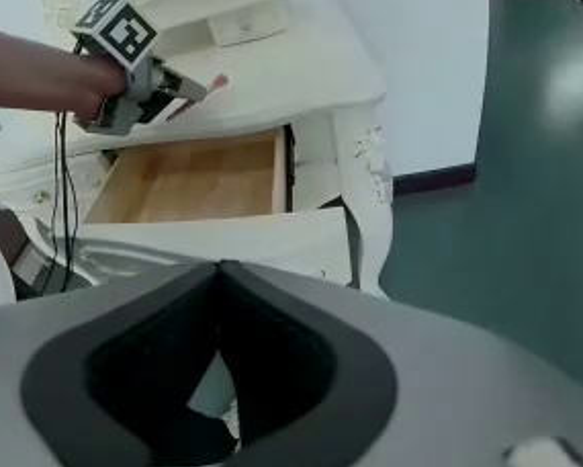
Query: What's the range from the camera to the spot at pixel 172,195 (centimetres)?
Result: Roughly 55.0 cm.
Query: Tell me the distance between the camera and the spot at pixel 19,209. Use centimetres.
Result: Roughly 59.2 cm.
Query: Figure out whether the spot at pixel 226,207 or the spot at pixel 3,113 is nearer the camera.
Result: The spot at pixel 226,207.
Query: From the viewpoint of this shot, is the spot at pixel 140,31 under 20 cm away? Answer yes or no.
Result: No.
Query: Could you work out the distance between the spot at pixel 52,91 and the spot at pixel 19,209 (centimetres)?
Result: Roughly 55.6 cm.
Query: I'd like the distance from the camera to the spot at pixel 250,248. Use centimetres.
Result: Roughly 34.3 cm.
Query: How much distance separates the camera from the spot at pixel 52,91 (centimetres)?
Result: Roughly 23.4 cm.
